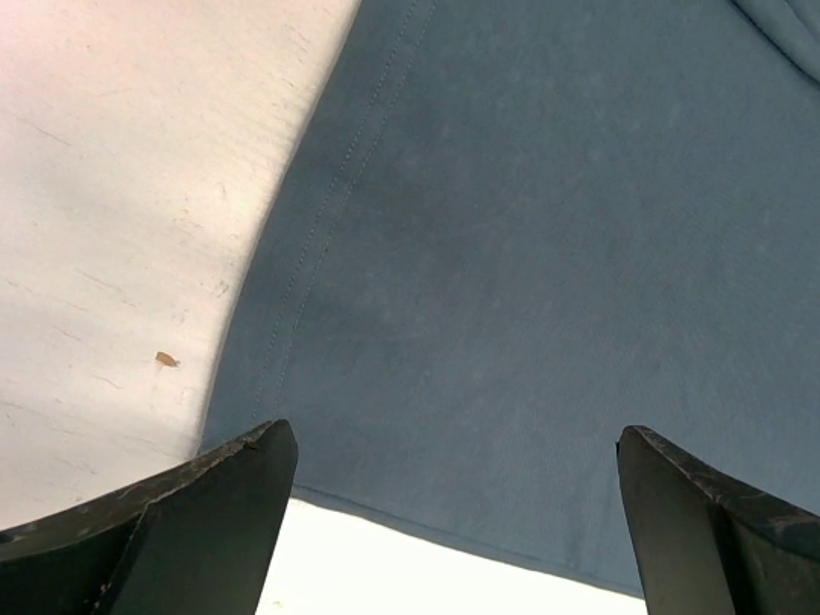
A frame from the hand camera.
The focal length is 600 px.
In the direction the fingers point, how far is the cloth at (565, 220) ahead of the jaws?
Answer: 10.8 cm
Relative to the TCP, is the cloth at (565, 220) off to the right?
Answer: yes
